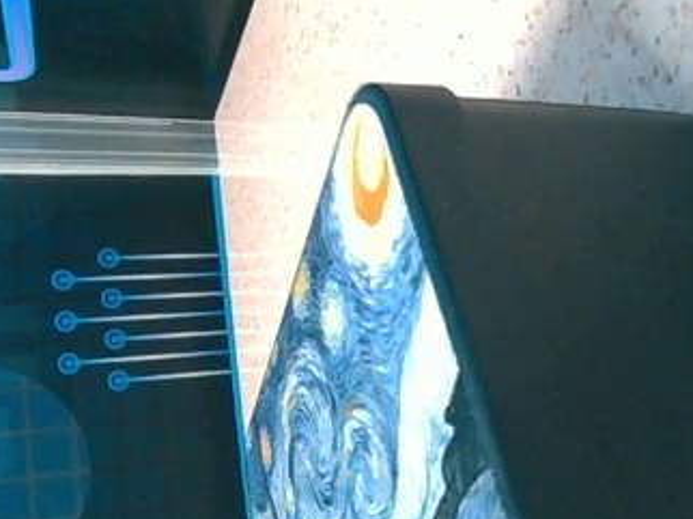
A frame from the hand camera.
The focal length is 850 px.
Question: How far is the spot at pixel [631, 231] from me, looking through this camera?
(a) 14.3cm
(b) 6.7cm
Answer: a

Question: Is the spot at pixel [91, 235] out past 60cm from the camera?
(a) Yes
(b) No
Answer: a

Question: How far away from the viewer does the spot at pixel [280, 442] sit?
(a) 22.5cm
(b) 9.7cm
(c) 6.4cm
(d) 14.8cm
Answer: a

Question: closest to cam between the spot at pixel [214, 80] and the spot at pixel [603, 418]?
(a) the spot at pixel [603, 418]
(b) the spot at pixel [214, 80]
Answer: a

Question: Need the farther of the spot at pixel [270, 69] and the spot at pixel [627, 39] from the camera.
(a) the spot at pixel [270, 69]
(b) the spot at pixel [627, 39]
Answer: a

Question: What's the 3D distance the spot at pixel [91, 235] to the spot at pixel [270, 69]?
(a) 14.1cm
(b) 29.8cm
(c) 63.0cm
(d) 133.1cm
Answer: b

